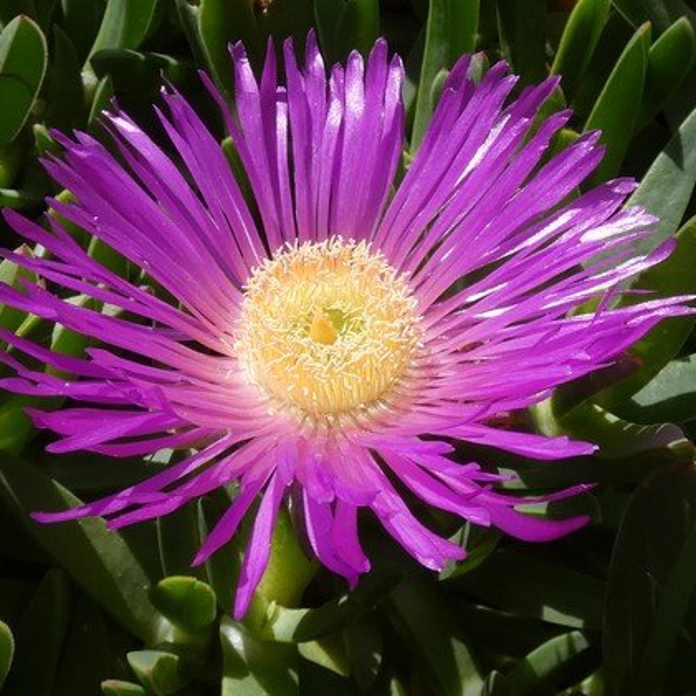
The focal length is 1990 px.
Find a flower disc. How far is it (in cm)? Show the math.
Position in the image: (328, 331)
Opposite edges: (326, 240), (333, 427)
Apparent size = √((333 - 326)² + (427 - 240)²) = 187 px
Actual size ≈ 2.2 cm
Distance from the camera = focal length · actual size / apparent size = 1990 · 2.2 / 187 = 23.4 cm
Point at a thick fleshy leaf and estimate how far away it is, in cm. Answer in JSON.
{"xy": [447, 23], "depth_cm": 23.0}
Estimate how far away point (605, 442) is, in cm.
20.6
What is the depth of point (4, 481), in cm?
20.7
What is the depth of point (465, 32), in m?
0.23
